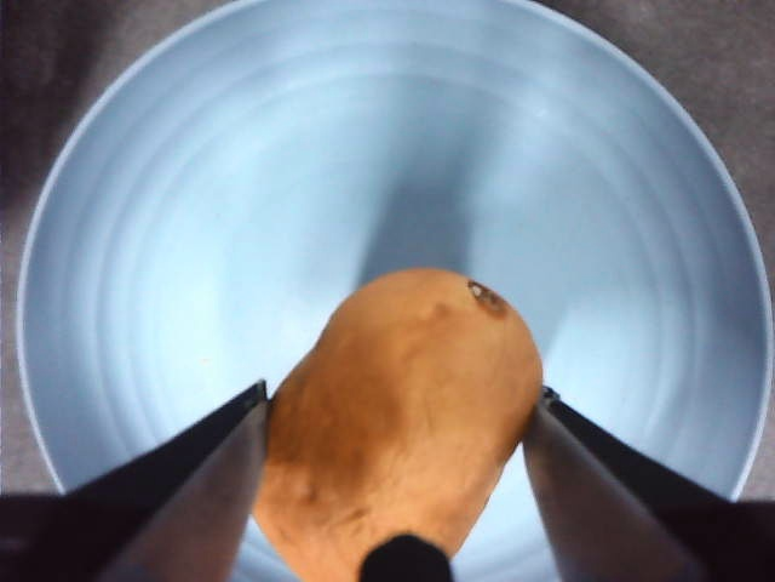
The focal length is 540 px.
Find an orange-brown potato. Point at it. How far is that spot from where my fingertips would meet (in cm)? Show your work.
Where the fingertips would meet: at (396, 394), depth ~ 13.4 cm
Orange-brown potato: at (400, 418), depth ~ 10.0 cm
Ahead = object depth - fingertip depth = 10.0 - 13.4 = -3.4 cm
Right of the fingertips ~ 0.1 cm
Down from the fingertips ~ -0.2 cm
Distance = sqrt(ahead**2 + right**2 + down**2) = sqrt((-3.4)**2 + 0.1**2 + (-0.2)**2) = 3.4 cm
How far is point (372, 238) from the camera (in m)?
0.163
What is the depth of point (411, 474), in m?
0.099
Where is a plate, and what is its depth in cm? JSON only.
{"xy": [292, 152], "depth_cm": 15.7}
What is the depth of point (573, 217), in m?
0.157
